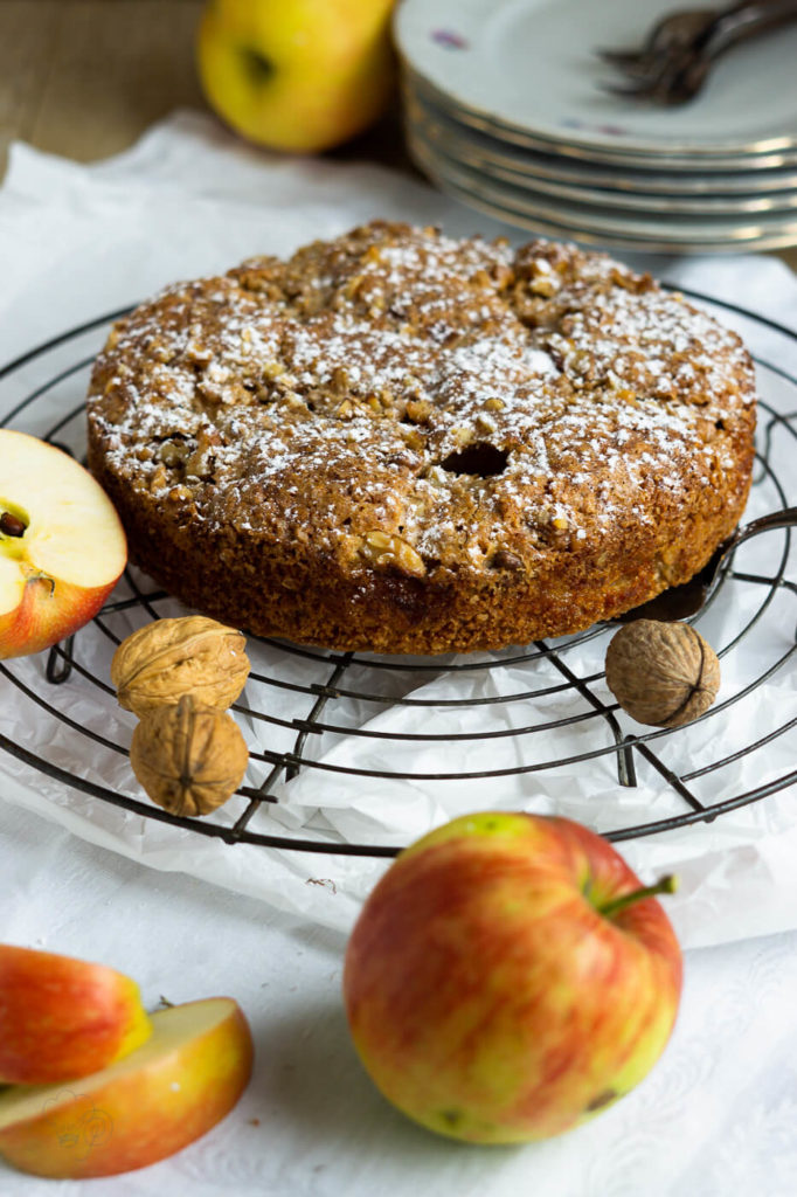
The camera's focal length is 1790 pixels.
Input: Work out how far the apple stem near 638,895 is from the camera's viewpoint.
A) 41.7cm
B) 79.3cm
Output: A
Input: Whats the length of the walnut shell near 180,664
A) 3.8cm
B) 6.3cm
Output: A
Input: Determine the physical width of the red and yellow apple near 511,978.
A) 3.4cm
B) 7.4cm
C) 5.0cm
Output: B
